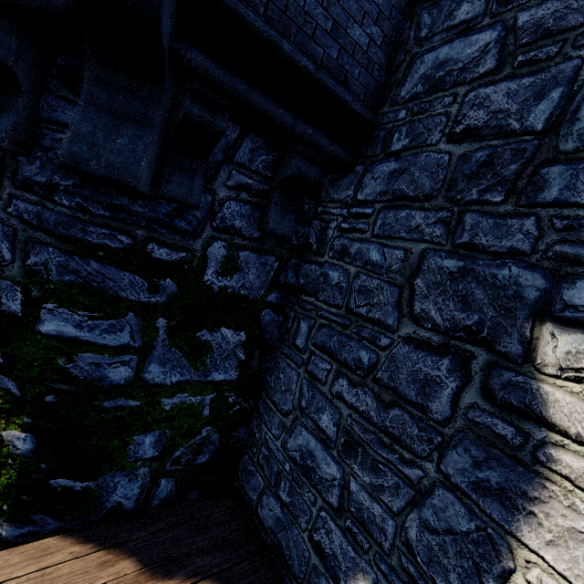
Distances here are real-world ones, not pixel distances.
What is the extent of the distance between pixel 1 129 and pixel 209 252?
168cm

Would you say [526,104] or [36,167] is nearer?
[526,104]

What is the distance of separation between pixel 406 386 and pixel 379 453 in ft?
1.92

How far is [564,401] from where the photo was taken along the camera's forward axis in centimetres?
152

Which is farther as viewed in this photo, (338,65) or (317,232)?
(317,232)

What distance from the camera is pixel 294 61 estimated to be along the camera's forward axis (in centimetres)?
221

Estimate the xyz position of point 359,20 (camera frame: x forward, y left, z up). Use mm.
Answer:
(2473, -568, 2299)

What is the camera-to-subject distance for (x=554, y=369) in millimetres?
1568

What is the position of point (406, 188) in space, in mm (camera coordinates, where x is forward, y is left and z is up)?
(2469, -968, 876)

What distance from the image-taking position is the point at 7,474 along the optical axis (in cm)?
262

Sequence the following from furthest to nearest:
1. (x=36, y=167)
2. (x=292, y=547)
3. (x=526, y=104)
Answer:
(x=292, y=547)
(x=36, y=167)
(x=526, y=104)

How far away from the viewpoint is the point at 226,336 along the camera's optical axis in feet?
10.4

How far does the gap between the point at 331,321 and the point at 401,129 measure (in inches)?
73.5

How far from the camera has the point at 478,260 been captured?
1.94 meters

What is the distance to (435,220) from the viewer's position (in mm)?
2221

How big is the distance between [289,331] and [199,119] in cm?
224

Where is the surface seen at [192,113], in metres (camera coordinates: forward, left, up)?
(2.09, 0.71, 1.28)

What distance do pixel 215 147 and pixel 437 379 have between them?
8.50 ft

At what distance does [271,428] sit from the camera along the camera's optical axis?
339 cm

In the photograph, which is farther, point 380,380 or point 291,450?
point 291,450

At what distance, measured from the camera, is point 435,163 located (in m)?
2.29

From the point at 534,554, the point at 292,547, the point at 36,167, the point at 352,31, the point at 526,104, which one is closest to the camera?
the point at 534,554

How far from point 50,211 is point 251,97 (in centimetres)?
182
